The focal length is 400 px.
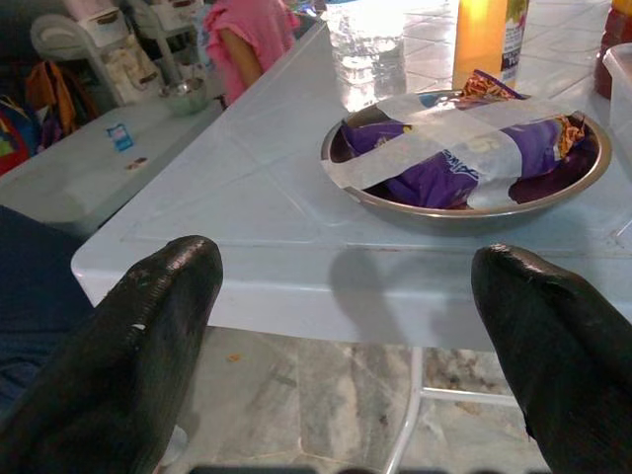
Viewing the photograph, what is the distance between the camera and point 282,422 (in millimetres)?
893

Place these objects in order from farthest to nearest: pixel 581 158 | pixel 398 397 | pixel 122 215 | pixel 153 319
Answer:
pixel 398 397 → pixel 122 215 → pixel 581 158 → pixel 153 319

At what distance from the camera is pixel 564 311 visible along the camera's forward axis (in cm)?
6.5

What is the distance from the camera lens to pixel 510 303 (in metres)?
0.081

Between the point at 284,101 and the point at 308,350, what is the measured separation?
0.720 metres

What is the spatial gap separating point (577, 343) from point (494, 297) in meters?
0.027

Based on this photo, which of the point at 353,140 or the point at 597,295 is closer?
the point at 597,295

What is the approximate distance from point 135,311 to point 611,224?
9.30 inches

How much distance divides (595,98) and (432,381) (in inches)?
27.80

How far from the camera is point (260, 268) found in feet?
0.730

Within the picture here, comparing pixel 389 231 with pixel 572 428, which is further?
pixel 389 231

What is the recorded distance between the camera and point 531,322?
74 mm

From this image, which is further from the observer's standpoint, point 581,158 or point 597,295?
point 581,158

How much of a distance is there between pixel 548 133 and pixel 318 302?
0.160m

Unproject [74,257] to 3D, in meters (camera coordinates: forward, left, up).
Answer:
(0.266, 0.162, -0.014)

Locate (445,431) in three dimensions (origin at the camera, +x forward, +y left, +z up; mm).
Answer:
(817, -261, -399)

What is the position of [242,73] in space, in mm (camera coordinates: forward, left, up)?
(1017, 193, 413)

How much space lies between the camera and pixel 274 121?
1.344 ft

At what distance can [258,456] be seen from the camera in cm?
84.5

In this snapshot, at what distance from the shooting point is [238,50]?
0.981m

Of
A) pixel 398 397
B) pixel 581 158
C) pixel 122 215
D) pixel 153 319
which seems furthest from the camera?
pixel 398 397

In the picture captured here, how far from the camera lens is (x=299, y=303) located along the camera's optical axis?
210 mm

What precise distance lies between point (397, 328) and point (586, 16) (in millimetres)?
599
